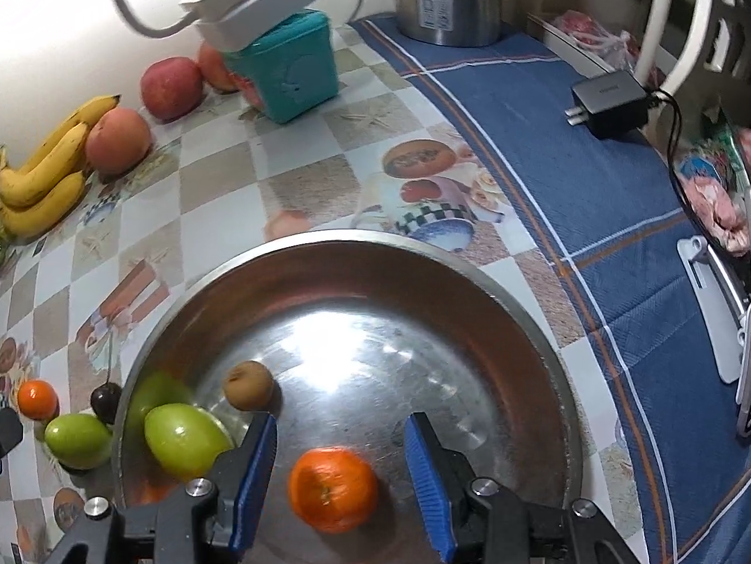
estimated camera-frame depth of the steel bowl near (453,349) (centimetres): 17
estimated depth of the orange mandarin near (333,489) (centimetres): 13
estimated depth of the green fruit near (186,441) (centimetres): 15
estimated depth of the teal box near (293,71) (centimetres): 22
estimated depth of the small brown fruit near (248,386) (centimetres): 17
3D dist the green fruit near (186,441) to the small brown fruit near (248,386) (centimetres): 4
